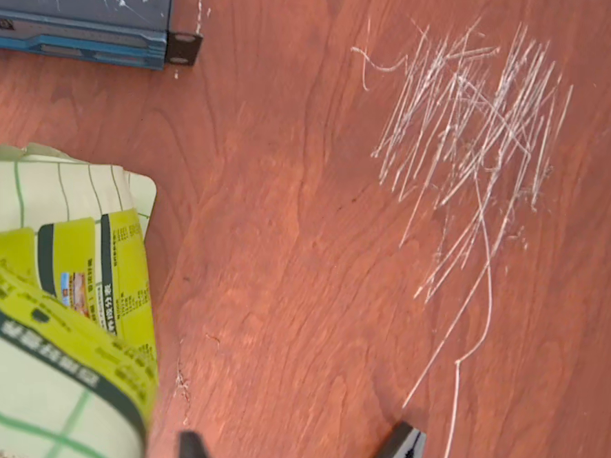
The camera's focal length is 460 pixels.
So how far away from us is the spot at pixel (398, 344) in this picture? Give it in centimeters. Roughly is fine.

33 cm

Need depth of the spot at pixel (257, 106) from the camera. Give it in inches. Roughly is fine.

12 in

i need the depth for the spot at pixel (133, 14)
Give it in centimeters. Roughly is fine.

24 cm

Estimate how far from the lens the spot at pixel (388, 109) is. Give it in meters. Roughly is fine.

0.34 m

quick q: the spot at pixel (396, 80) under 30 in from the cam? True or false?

True

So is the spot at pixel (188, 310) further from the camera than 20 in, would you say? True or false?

False

